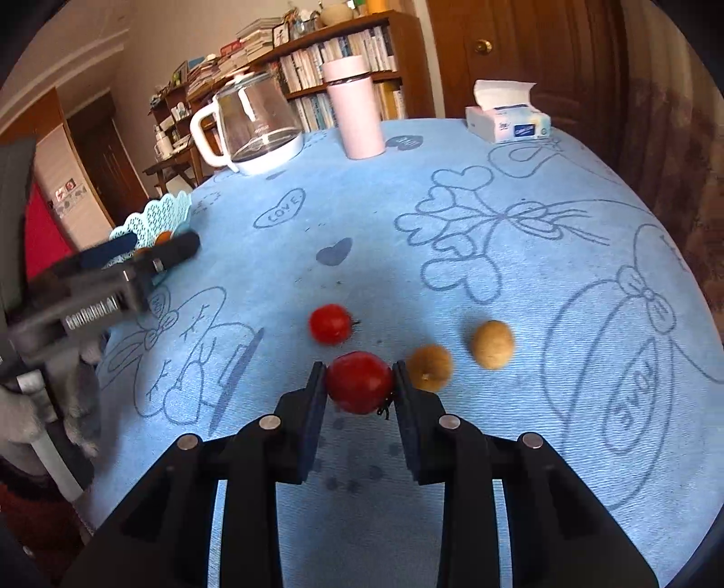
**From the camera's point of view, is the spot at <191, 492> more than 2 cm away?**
Yes.

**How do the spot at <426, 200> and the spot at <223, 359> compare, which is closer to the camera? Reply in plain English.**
For the spot at <426, 200> versus the spot at <223, 359>, closer to the camera is the spot at <223, 359>.

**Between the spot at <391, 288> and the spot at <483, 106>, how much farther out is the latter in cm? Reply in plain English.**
The front-to-back separation from the spot at <391, 288> back to the spot at <483, 106> is 13.3 cm.

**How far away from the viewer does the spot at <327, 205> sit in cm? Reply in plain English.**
The spot at <327, 205> lies at roughly 30.1 cm from the camera.

